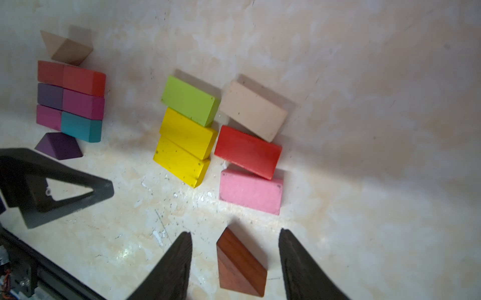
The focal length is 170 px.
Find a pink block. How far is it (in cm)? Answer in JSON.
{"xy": [244, 190], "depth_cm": 16.5}
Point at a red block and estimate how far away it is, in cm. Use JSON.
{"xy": [249, 152], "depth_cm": 16.1}
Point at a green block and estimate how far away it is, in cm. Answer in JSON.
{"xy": [184, 98], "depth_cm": 17.8}
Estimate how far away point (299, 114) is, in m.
0.158
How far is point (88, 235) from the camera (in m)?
0.266
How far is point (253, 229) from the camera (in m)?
0.180
